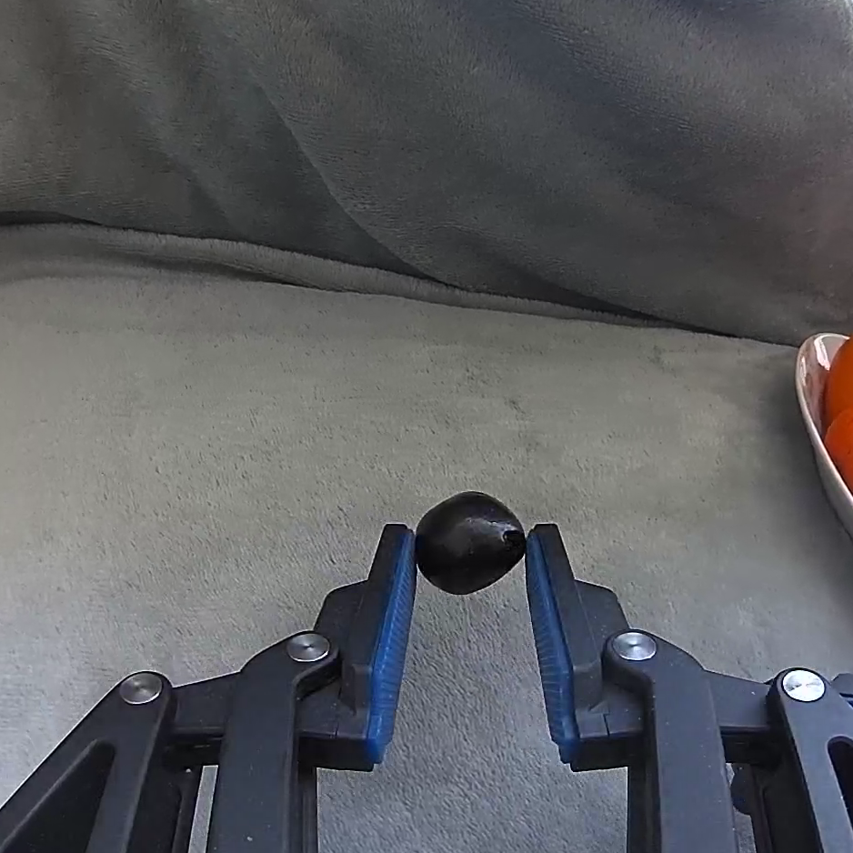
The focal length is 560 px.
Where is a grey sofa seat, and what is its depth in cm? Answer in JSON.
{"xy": [164, 429], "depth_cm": 15.5}
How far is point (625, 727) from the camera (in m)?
0.067
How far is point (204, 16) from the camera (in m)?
0.130
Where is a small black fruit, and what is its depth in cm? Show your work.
Location: (468, 555)
Opposite edges: (446, 499), (489, 585)
Apparent size = sqrt((489 - 446)^2 + (585 - 499)^2) = 96 px
Actual size: about 2.2 cm
Depth = focal length * actual size / apparent size = 560 * 2.2 / 96 = 12.8 cm
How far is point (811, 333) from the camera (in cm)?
31.3
